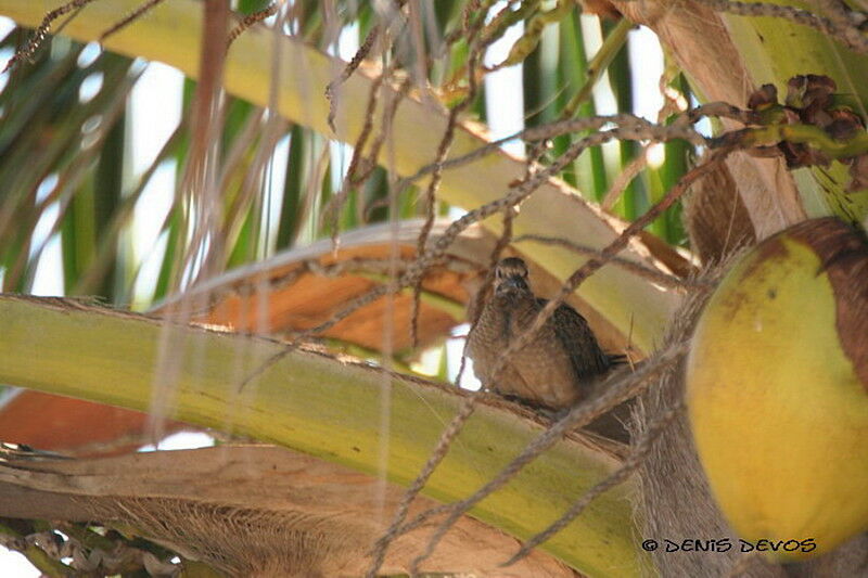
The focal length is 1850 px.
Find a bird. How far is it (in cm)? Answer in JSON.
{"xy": [545, 354], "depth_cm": 153.0}
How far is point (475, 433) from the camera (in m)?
1.019
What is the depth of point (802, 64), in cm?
84.5
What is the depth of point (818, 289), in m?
0.797
